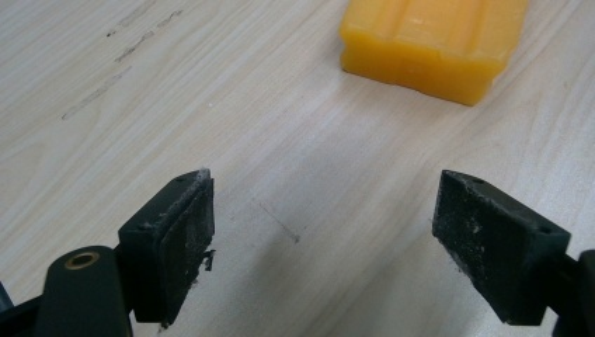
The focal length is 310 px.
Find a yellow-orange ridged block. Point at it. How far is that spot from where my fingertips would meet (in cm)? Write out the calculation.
Where the fingertips would meet: pixel (323, 188), depth: about 11.4 cm
Yellow-orange ridged block: pixel (432, 45), depth: about 12.3 cm
Ahead = object depth - fingertip depth = 12.3 - 11.4 = 0.9 cm
Right of the fingertips: about 4.5 cm
Down from the fingertips: about -5.7 cm
Total distance = sqrt(ahead^2 + right^2 + down^2) = sqrt(0.9^2 + 4.5^2 + (-5.7)^2) = 7.3 cm
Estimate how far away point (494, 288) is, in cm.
7.3
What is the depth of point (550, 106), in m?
0.138
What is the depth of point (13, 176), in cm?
16.3
